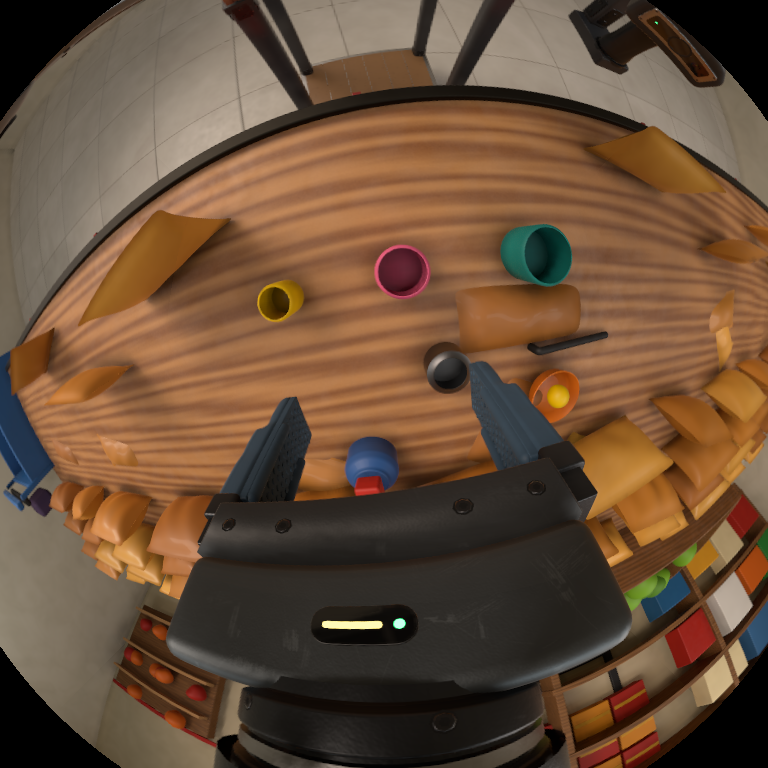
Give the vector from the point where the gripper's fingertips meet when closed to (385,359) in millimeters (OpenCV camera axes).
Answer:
(2, -54, 356)

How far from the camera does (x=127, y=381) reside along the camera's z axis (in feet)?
1.718

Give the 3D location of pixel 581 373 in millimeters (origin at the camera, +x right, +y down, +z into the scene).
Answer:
(444, -24, 522)

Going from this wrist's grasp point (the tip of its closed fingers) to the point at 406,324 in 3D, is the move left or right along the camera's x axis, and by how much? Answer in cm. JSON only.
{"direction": "right", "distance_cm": 3.8}

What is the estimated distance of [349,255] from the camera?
427 mm

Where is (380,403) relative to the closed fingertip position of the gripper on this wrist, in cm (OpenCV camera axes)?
(-0.8, 2.8, 39.6)

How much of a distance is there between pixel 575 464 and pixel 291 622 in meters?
0.081

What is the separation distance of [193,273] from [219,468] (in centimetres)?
49.5

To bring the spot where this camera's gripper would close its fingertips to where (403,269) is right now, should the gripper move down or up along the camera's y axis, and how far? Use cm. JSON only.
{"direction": "up", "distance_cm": 19.8}

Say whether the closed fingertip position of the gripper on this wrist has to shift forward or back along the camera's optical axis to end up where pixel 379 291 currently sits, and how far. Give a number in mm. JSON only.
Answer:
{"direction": "forward", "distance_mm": 301}

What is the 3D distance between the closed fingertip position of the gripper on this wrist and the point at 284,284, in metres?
0.333

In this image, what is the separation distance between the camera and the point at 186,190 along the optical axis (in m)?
0.348

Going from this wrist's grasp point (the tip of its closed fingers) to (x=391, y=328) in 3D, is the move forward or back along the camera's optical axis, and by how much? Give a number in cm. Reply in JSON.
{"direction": "forward", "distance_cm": 33.0}

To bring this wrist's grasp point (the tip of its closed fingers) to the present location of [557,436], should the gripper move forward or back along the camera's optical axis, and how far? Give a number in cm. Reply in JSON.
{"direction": "back", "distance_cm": 7.4}

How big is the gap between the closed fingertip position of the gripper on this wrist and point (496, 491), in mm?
100

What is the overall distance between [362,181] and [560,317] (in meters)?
0.422

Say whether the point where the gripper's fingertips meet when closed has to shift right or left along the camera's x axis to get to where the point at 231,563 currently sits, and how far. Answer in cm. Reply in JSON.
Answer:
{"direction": "left", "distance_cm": 3.7}

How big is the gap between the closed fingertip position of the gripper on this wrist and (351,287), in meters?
0.348

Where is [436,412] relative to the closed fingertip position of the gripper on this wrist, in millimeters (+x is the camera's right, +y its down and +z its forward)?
(106, 48, 406)

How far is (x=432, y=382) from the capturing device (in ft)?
1.548
